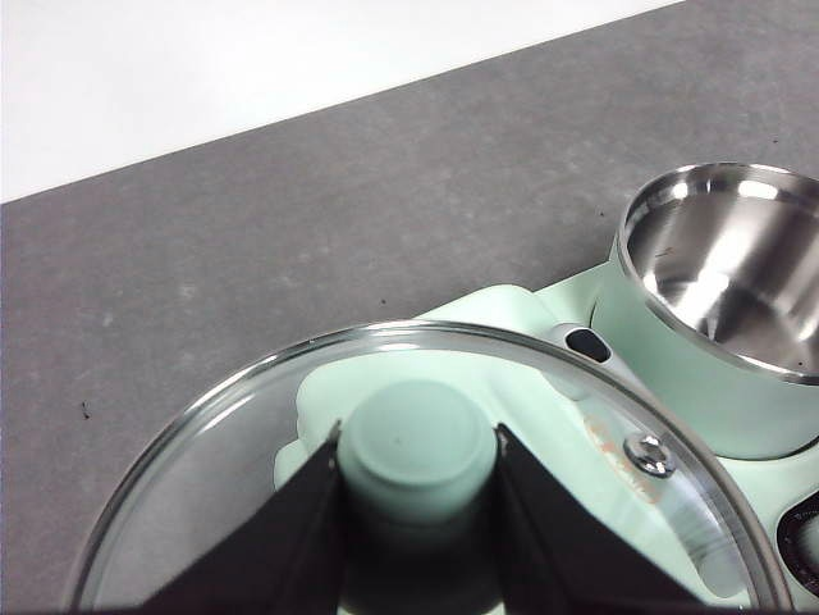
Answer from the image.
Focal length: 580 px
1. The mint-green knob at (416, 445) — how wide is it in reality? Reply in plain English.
Width-wise, the mint-green knob at (416, 445) comes in at 2.8 cm.
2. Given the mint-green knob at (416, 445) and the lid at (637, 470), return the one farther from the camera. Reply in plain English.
Between the lid at (637, 470) and the mint-green knob at (416, 445), the one that lies farther from the camera is the lid.
